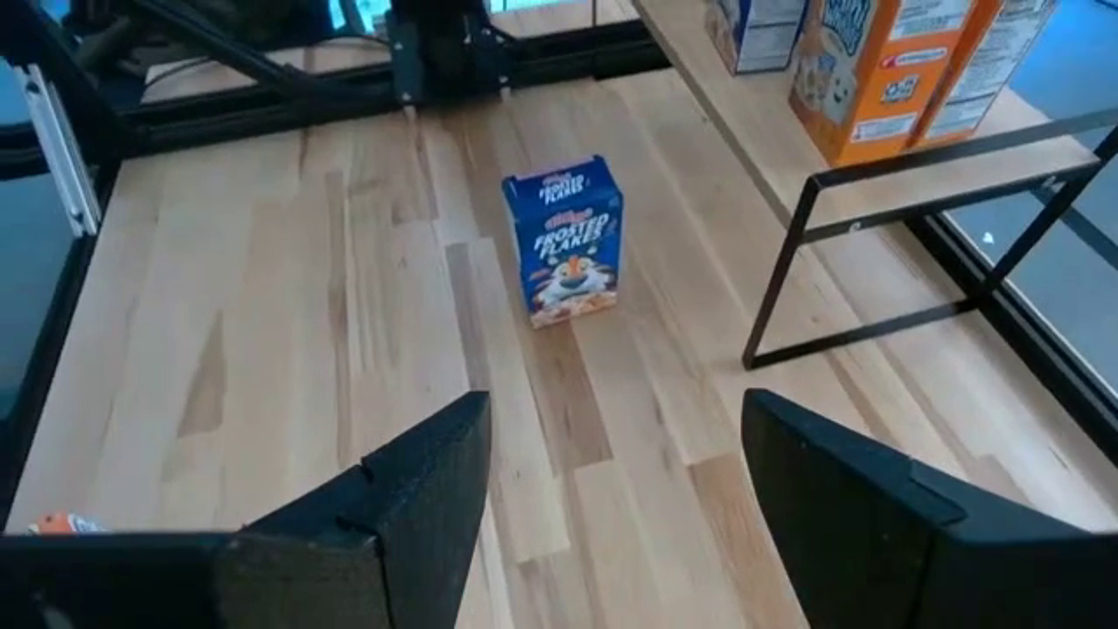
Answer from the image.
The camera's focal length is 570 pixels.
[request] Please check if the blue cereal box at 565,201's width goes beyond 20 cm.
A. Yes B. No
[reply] B
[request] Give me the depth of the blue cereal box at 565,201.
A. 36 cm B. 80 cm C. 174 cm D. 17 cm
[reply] A
